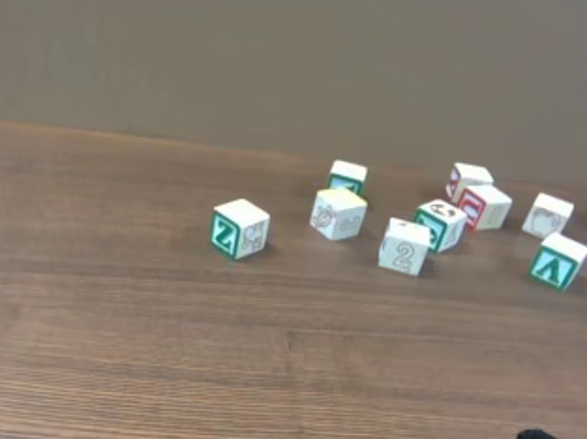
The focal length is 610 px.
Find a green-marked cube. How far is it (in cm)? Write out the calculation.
Position in the image: (561, 254)
Opposite edges: (547, 282), (569, 238)
Apparent size = √((569 − 547)² + (282 − 238)²) = 49 px
Real size ≈ 3.8 cm
Depth = focal length × real size / apparent size = 610 × 3.8 / 49 = 47.3 cm
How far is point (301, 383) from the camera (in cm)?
34.3
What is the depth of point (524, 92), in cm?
59.7
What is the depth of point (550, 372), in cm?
38.2
